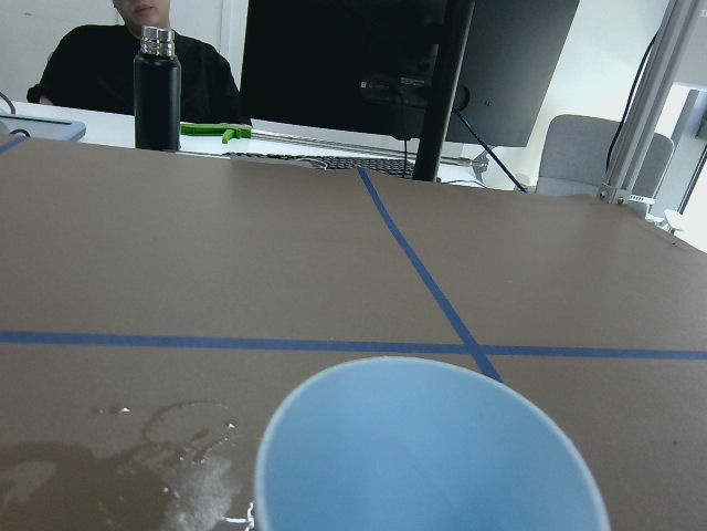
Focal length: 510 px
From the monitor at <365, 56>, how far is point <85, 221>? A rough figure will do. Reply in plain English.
0.48 meters

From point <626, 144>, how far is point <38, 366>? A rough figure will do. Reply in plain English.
0.74 meters

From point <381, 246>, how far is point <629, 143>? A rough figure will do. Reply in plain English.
0.46 meters

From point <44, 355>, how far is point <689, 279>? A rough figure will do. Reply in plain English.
0.56 meters

